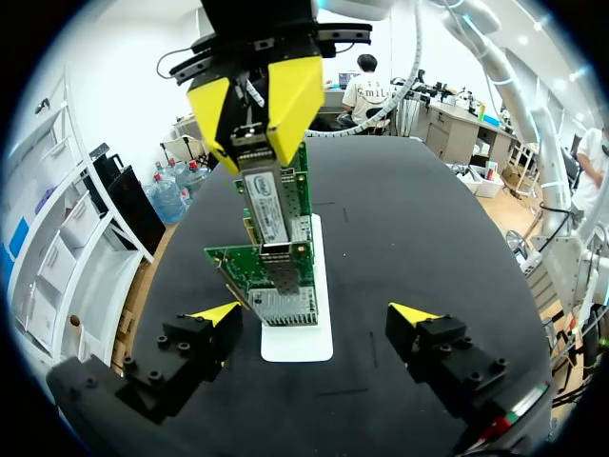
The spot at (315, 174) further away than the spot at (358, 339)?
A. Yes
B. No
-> A
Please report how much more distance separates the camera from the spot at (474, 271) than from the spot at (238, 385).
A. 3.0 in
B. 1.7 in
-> A
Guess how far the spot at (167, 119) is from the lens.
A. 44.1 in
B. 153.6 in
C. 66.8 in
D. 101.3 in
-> C
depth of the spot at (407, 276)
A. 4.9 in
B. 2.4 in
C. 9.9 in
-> C
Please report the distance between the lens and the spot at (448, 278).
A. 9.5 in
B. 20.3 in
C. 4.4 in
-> A
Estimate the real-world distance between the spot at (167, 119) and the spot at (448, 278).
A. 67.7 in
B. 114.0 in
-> B
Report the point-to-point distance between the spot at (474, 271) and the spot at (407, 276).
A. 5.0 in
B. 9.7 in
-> A
